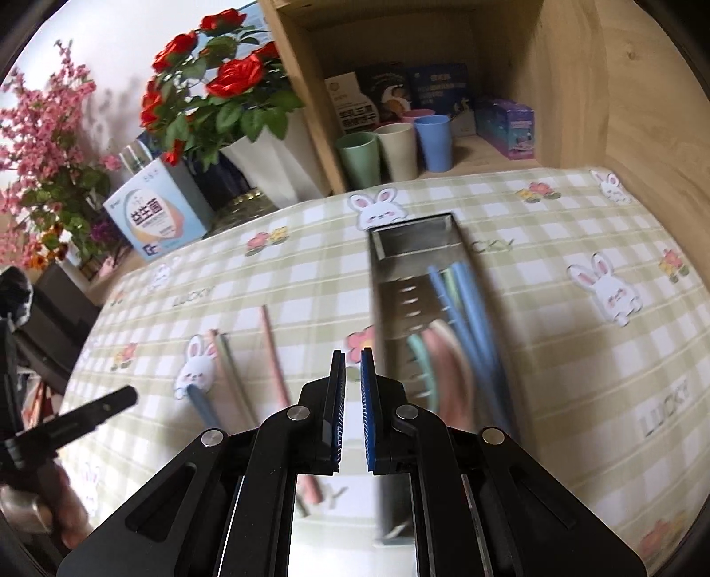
Q: Which object has the greater depth, the spot at pixel column 438, row 67 or the spot at pixel column 471, row 132?
A: I'd go with the spot at pixel column 471, row 132.
Q: Which object has the greater depth, the spot at pixel column 124, row 245 or the spot at pixel column 128, row 359?
A: I'd go with the spot at pixel column 124, row 245.
Q: Which object has the greater depth, the spot at pixel column 332, row 125 or the spot at pixel column 133, row 221?
A: I'd go with the spot at pixel column 133, row 221.
Q: How far does the camera sit from the spot at pixel column 132, row 215? Round it.
A: Roughly 53 cm from the viewpoint.
Q: Kindly provide the distance between the spot at pixel column 132, row 215 and the spot at pixel column 133, row 221. Round it.
A: I get 2 cm.
Q: I need the actual distance from the spot at pixel column 471, row 132 to the spot at pixel column 128, row 359, not the on-screen one. Round it.
A: The distance is about 89 cm.
Q: I need the actual distance from the spot at pixel column 332, row 125 to the spot at pixel column 438, row 67, not the on-screen one. Round it.
A: Around 33 cm.
